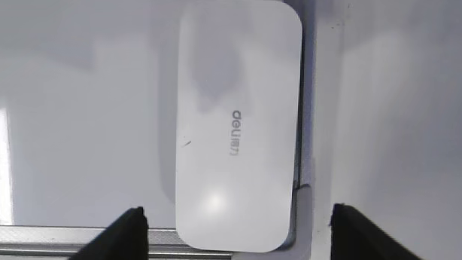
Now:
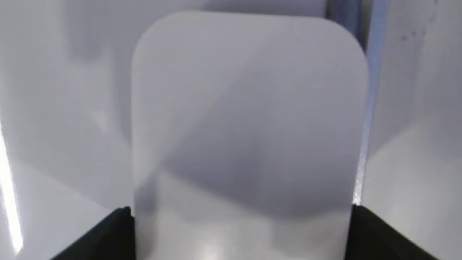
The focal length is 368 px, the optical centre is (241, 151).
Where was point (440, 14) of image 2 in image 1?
[351, 15]
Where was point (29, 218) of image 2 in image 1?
[103, 141]
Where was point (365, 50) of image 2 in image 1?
[310, 35]
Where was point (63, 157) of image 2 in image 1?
[130, 100]
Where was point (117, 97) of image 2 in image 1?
[166, 61]
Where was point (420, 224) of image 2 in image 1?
[356, 150]
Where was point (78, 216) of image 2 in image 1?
[135, 140]
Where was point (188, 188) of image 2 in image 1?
[208, 90]
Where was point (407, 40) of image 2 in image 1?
[334, 30]
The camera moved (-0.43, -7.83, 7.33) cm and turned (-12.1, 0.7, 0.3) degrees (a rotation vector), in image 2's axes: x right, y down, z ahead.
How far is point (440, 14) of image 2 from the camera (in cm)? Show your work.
Match in image 1: (351, 15)
Lens distortion: small
Without the rotation = (351, 15) rotated by (12.1, -0.7, -0.3) degrees = (357, -82)
Disparity in y = -82 − 14 = -96 px
Pixels from centre = -82 − 151 = -233 px
Depth = (focal length × move down − pixels from centre × move ahead) / disparity = (368 × (-7.83) − (-233) × 7.33) / (-96) = (-2881.44 − (-1707.89)) / (-96) = -1173.55 / (-96) = 12.2 cm
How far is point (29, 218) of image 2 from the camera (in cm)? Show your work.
Match in image 1: (103, 141)
Lens distortion: small
Without the rotation = (103, 141) rotated by (12.1, -0.7, -0.3) degrees = (94, 62)
Disparity in y = 62 − 218 = -156 px
Pixels from centre = 62 − 151 = -89 px
Depth = (focal length × move down − pixels from centre × move ahead) / disparity = (368 × (-7.83) − (-89) × 7.33) / (-156) = (-2881.44 − (-652.37)) / (-156) = -2229.07 / (-156) = 14.3 cm
